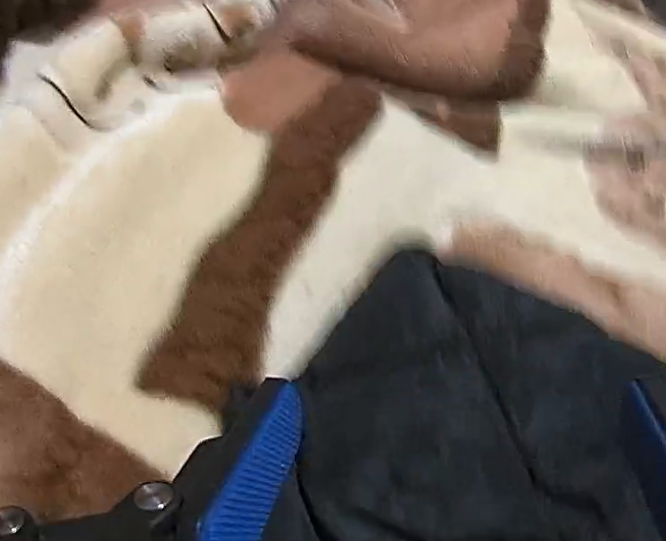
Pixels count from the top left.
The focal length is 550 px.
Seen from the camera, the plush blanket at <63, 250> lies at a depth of 31.4 cm.
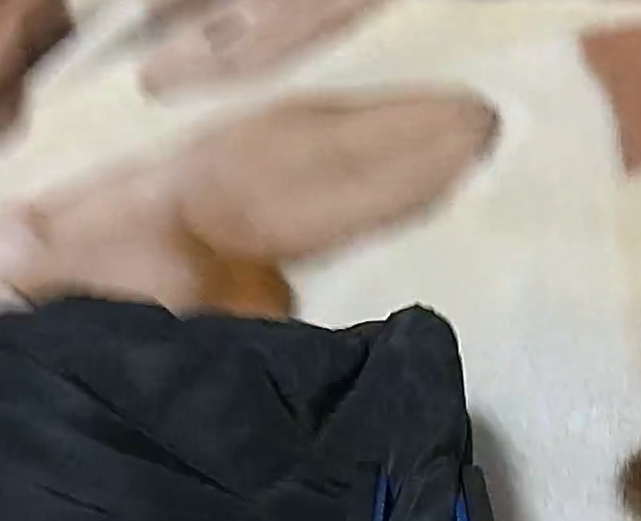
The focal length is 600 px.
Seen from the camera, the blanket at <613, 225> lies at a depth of 18.6 cm.
